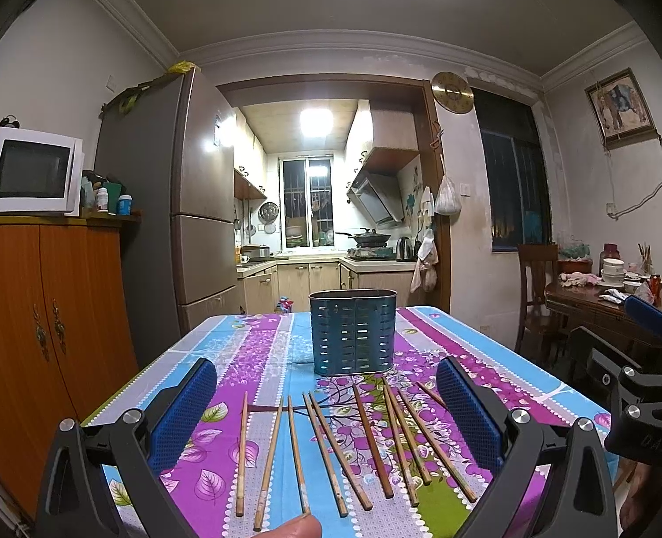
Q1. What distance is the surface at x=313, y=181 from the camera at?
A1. Depth: 3.809 m.

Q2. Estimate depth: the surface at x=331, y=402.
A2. Estimated at 0.366 m.

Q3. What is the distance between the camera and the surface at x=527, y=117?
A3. The camera is 1.689 m from the surface at x=527, y=117.

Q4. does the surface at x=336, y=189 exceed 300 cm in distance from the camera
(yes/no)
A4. yes

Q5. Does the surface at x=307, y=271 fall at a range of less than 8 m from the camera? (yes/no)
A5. yes

